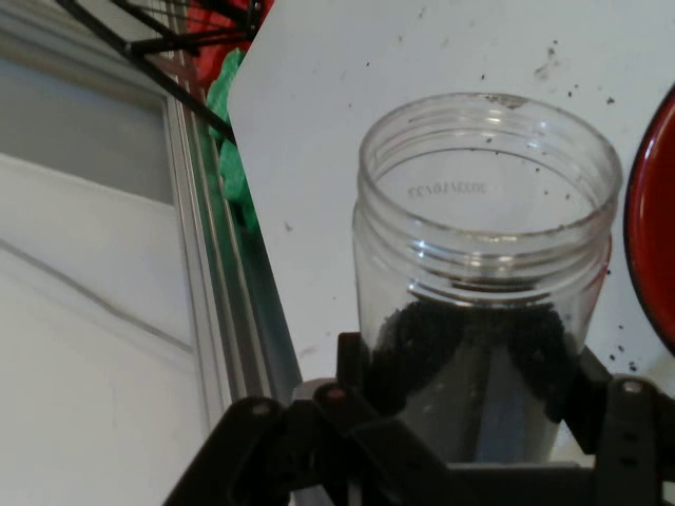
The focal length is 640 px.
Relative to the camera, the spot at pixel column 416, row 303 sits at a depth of 14.2 centimeters.
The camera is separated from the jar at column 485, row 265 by 13.2 centimeters.
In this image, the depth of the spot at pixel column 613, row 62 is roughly 34.1 centimeters.
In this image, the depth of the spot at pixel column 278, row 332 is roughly 80.7 centimeters.
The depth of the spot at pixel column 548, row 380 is 15.0 centimeters.
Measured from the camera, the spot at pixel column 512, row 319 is 13.7 centimeters away.
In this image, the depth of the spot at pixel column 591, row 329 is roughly 31.3 centimeters.
